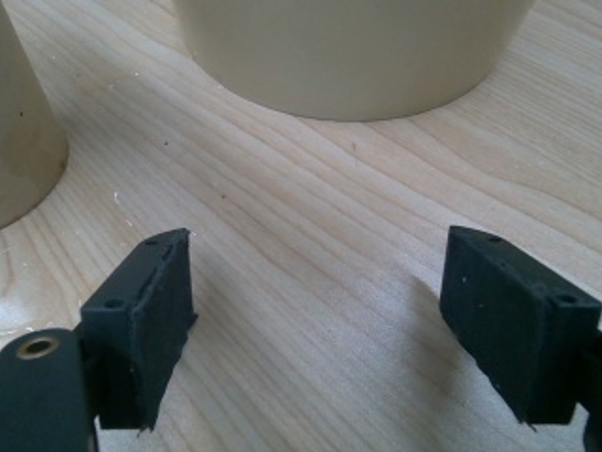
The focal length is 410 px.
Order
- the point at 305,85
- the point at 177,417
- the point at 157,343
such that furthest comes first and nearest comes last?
the point at 305,85
the point at 177,417
the point at 157,343

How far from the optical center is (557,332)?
0.208ft

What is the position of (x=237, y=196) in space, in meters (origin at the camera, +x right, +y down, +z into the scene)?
(-0.019, -0.009, 0.123)

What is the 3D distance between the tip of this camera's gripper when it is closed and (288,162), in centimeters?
3.3

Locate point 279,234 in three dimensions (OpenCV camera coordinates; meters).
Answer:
(-0.006, 0.002, 0.117)

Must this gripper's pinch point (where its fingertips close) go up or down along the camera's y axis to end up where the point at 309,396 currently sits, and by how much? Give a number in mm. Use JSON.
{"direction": "down", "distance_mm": 33}

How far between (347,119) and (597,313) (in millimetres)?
94

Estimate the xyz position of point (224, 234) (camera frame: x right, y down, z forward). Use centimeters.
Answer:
(-2.2, 0.2, 11.7)

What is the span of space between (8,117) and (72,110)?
0.04 meters

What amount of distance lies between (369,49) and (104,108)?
92 millimetres

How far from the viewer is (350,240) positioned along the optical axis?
0.12 meters

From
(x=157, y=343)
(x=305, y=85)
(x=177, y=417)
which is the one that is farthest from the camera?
(x=305, y=85)

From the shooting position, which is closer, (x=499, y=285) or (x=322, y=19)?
(x=499, y=285)

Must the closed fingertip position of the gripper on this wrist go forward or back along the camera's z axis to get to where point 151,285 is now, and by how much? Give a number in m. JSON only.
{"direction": "back", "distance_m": 0.046}

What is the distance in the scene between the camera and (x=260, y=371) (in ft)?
0.32

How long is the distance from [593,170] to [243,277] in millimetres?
114

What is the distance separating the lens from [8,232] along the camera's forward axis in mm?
114

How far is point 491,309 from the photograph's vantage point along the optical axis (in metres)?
0.08

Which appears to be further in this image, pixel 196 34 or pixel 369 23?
pixel 196 34

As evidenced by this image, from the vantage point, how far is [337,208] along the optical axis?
0.12 metres

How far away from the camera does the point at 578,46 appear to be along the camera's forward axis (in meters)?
0.16

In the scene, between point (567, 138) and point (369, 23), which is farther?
point (567, 138)

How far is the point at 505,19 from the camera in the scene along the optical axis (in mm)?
125

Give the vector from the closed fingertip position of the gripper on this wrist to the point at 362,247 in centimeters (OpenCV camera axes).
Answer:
(1.4, 0.0, 0.3)

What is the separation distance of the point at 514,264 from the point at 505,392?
22mm

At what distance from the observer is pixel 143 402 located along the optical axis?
0.06 meters

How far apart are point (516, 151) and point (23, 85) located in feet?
0.48
